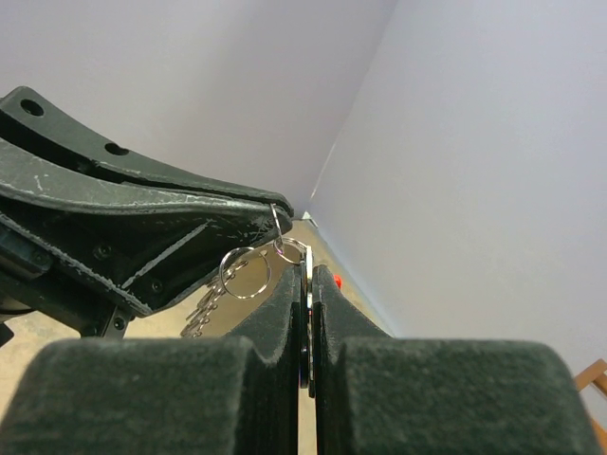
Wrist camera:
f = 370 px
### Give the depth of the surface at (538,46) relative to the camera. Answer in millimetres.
537

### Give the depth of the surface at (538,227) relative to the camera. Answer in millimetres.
550

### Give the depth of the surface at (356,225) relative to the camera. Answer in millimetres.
866

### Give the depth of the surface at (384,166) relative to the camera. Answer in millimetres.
789

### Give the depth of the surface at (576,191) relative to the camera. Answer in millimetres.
507

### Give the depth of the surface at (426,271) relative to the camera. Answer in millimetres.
714

